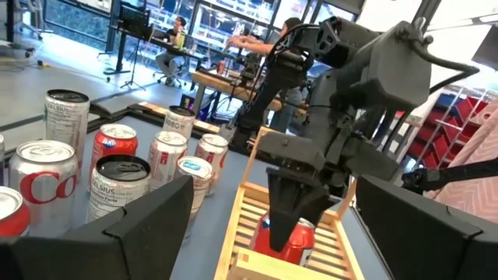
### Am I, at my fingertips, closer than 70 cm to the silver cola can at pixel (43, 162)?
Yes

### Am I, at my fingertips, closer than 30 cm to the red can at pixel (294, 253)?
Yes

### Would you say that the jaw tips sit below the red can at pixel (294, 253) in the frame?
No

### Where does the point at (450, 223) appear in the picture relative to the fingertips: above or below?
Below

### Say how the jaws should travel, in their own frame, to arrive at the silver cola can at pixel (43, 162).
Left: 24.9 cm, down: 6.3 cm, forward: 16.3 cm

